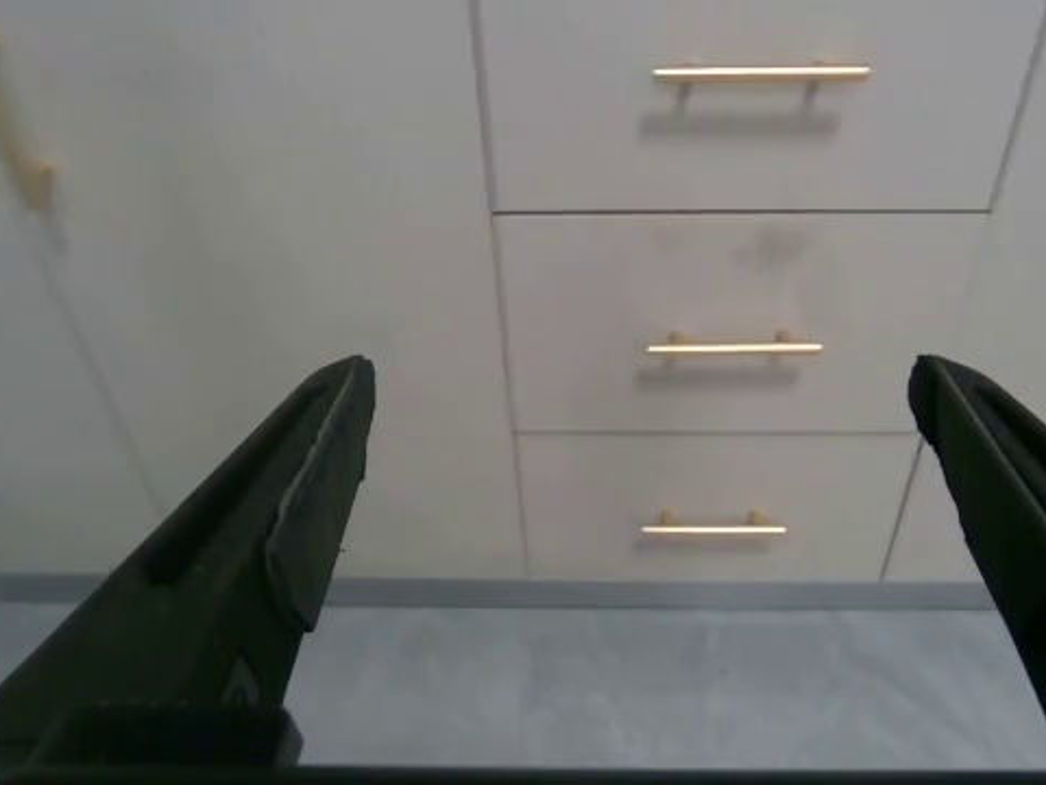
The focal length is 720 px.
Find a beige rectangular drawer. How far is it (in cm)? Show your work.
Pixel: (822, 482)
Endpoints: (523, 506), (896, 509)
Size in pixels = sqrt((896 - 523)^2 + (509 - 506)^2) = 373 px
True size ≈ 39.4 cm
Distance = focal length * true size / size in pixels = 720 * 39.4 / 373 = 76.1 cm
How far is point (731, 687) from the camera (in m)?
0.800
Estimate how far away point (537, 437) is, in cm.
70.4
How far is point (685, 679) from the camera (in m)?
0.811
